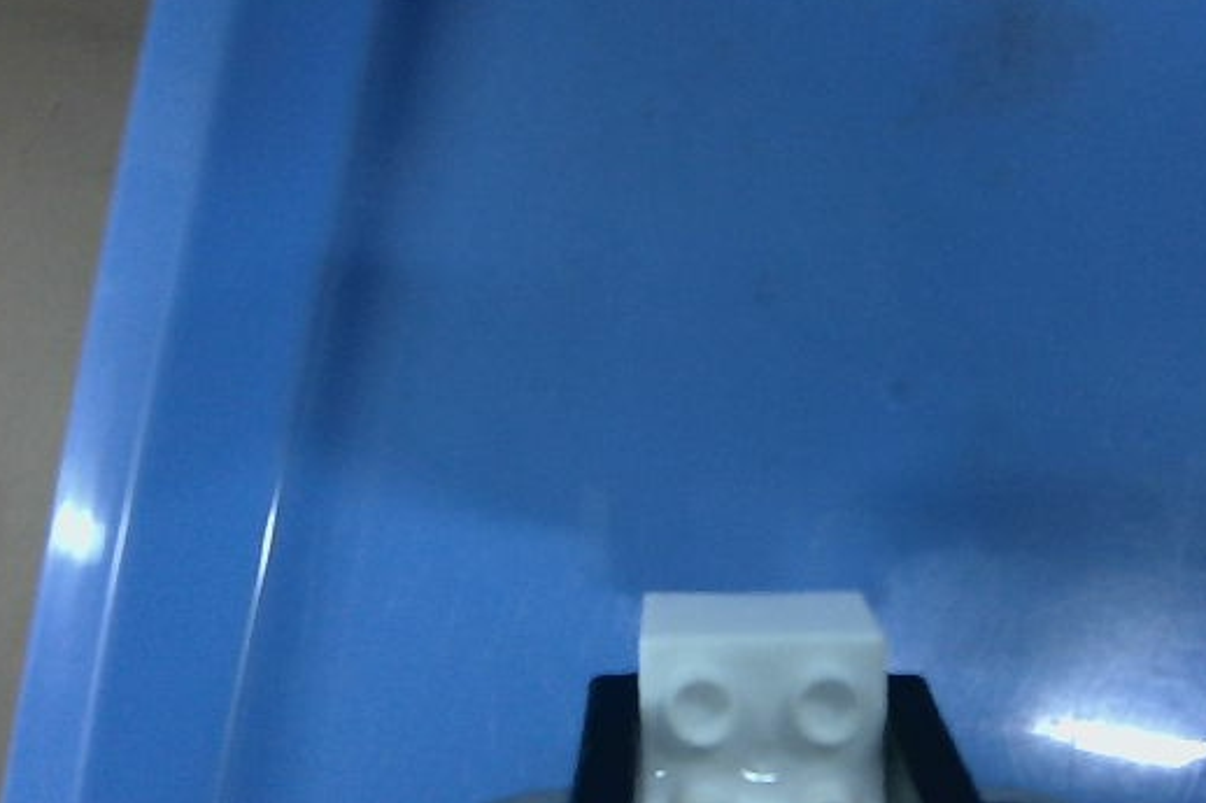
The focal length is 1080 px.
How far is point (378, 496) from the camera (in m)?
0.195
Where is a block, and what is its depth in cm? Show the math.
Position in the image: (762, 683)
Edges: (641, 734), (883, 734)
Apparent size = 883 - 641 = 242 px
Physical size ≈ 3.2 cm
Depth = focal length · physical size / apparent size = 1080 · 3.2 / 242 = 14.3 cm
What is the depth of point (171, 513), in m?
0.177
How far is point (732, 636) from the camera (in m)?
0.143
